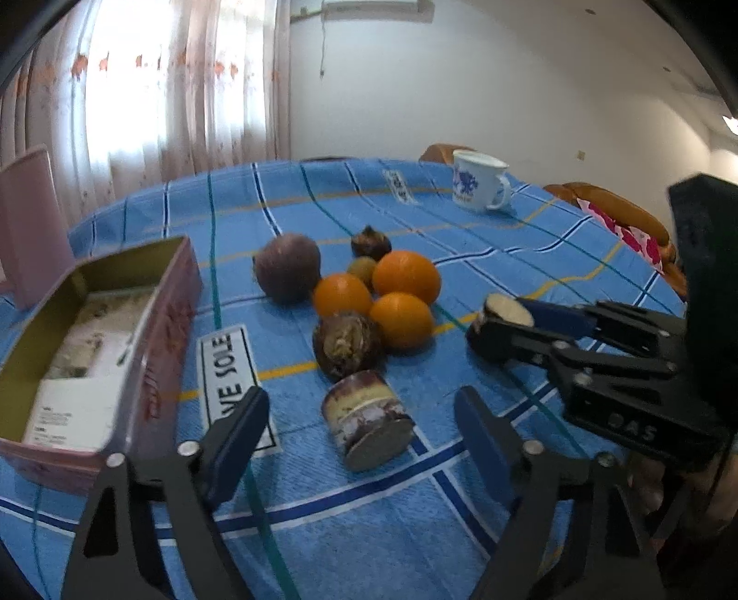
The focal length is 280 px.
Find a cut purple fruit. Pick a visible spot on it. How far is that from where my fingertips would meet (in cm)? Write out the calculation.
Where the fingertips would meet: at (360, 389), depth ≈ 13.1 cm
Cut purple fruit: at (366, 418), depth ≈ 10.1 cm
Forward = object depth - fingertip depth = 10.1 - 13.1 = -3.0 cm
Right of the fingertips ≈ 0.2 cm
Down from the fingertips ≈ 0.4 cm
Straight-line distance = √(forward² + right² + down²) = √((-3.0)² + 0.2² + 0.4²) = 3.0 cm
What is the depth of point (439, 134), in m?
2.077
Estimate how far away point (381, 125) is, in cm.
209.4
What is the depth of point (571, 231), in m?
0.345
